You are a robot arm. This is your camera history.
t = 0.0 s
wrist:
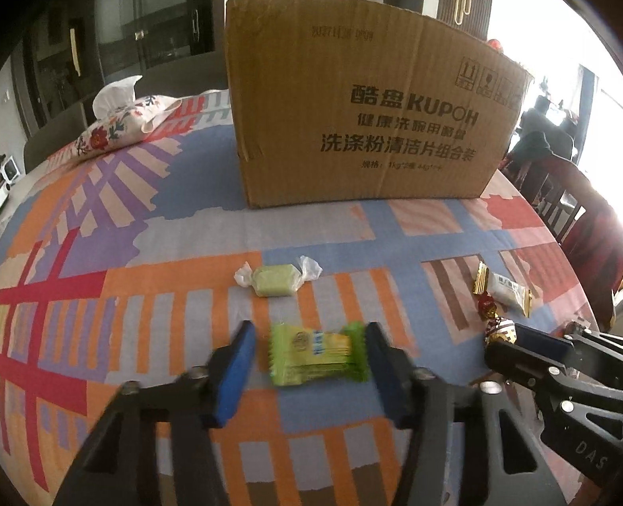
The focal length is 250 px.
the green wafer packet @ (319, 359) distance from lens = 10.6 centimetres
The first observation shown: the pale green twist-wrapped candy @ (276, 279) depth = 13.4 centimetres
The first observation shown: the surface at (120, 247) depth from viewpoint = 15.5 centimetres
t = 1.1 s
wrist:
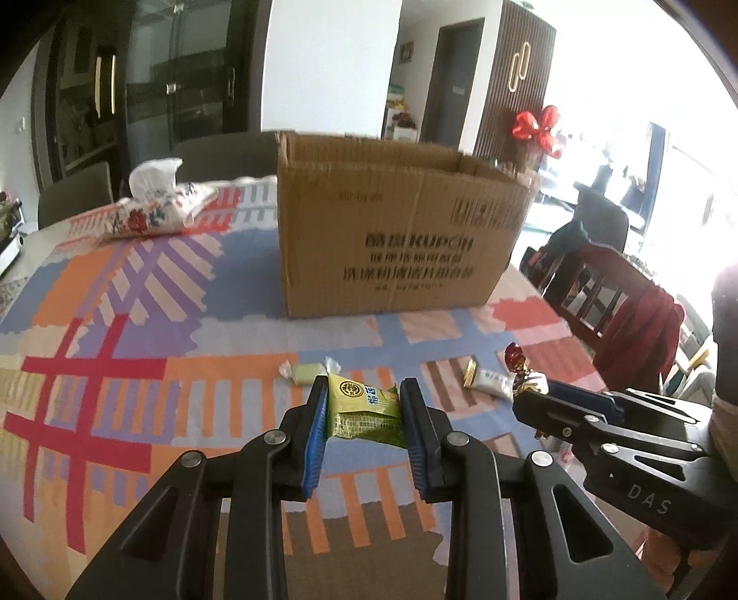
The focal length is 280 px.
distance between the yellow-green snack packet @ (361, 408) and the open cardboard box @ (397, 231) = 15.7 centimetres
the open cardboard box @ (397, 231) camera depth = 22.2 centimetres
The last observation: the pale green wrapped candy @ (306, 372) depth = 22.0 centimetres
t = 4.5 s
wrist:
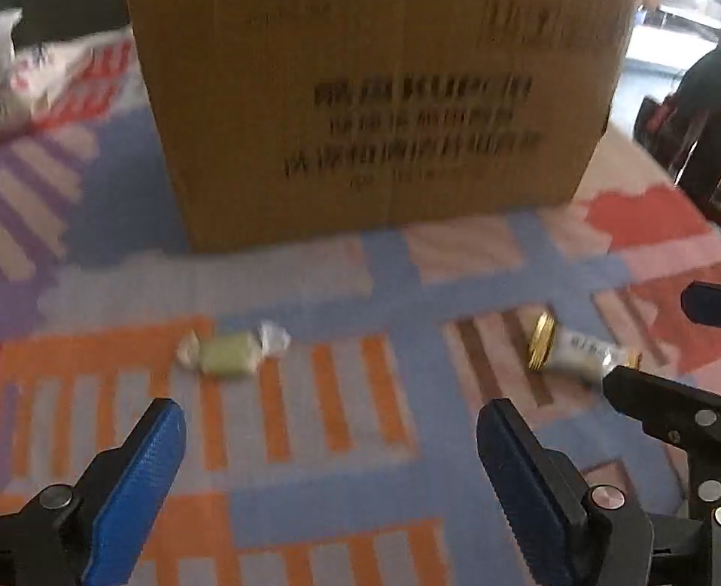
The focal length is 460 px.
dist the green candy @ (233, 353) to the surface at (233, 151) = 8.8 centimetres
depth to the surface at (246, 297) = 22.4 centimetres
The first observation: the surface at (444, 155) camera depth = 16.2 centimetres
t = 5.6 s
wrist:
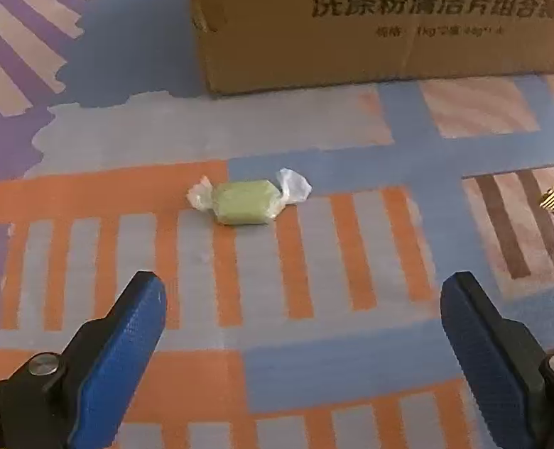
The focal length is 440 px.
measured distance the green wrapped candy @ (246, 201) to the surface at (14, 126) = 15.0 centimetres
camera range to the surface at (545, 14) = 17.7 centimetres
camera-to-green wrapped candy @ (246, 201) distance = 17.6 centimetres
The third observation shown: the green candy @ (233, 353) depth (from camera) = 19.4 centimetres
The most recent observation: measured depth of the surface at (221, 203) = 17.6 centimetres
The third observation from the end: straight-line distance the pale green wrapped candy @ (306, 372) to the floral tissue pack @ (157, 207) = 37.1 centimetres
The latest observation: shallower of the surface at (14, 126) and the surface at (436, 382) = the surface at (436, 382)
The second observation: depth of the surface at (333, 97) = 104.6 centimetres
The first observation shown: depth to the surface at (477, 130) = 14.2 centimetres
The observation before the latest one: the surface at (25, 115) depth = 31.4 centimetres
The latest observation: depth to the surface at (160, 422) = 14.3 centimetres
